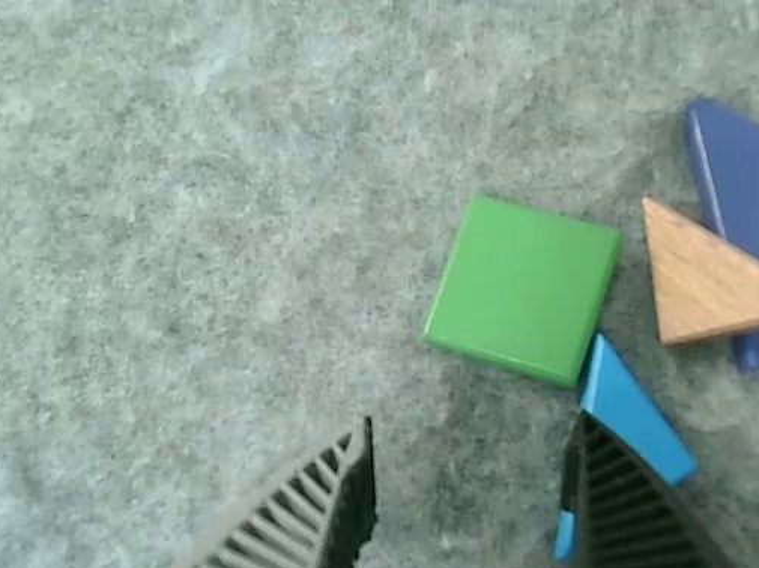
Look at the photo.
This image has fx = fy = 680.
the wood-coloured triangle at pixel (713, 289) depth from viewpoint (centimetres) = 12.7
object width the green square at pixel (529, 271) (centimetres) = 3.1
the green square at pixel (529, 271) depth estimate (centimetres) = 13.6
